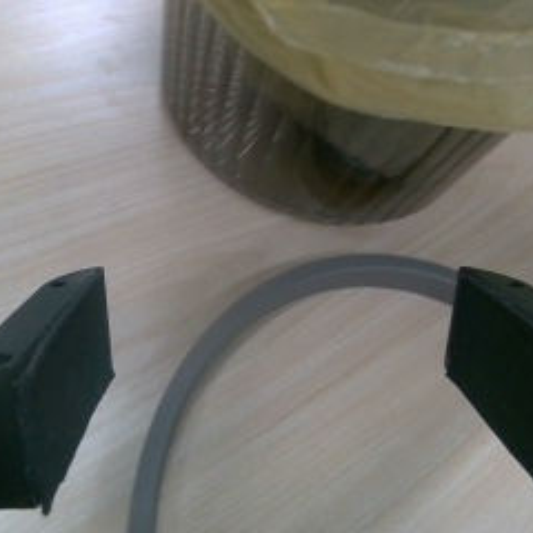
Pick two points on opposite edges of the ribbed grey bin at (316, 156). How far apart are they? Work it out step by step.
True size ≈ 14.0 cm
Edge pixels: (163, 74), (440, 195)
Size in the image = √((440 − 163)² + (195 − 74)²) = 302 px
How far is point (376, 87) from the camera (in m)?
0.141
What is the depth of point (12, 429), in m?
0.066
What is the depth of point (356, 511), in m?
0.170
